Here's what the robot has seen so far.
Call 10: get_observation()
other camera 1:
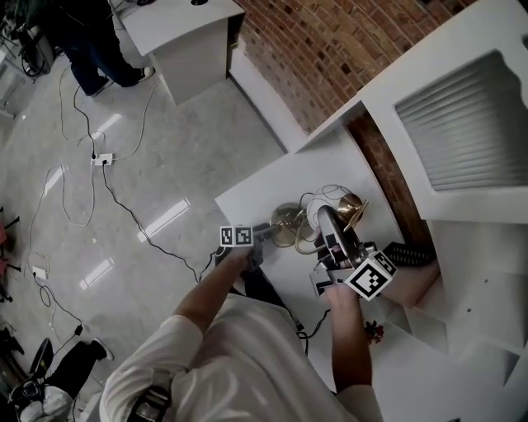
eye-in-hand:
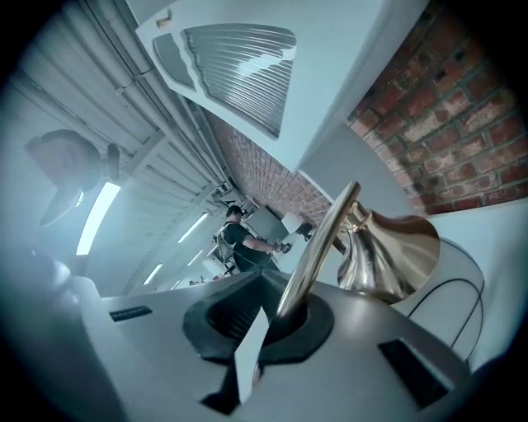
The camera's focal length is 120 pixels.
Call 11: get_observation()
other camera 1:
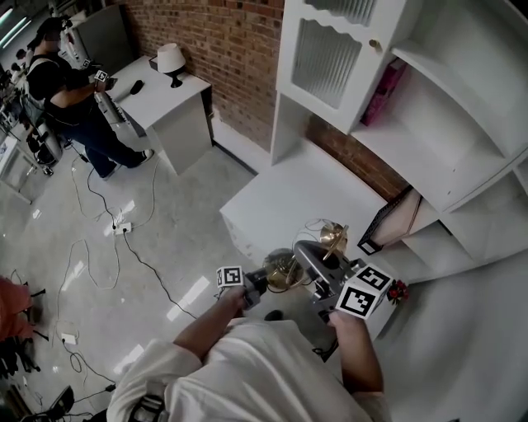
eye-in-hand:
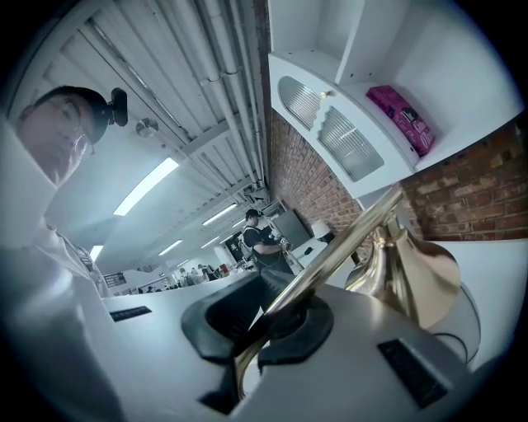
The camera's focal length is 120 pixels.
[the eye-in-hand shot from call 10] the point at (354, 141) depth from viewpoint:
0.3m
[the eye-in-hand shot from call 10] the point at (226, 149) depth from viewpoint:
1.7m
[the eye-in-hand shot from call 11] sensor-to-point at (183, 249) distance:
3.7m
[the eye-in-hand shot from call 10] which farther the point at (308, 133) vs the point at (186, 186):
the point at (186, 186)
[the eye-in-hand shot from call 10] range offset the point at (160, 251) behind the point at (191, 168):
0.7m
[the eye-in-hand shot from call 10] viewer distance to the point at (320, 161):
0.3m
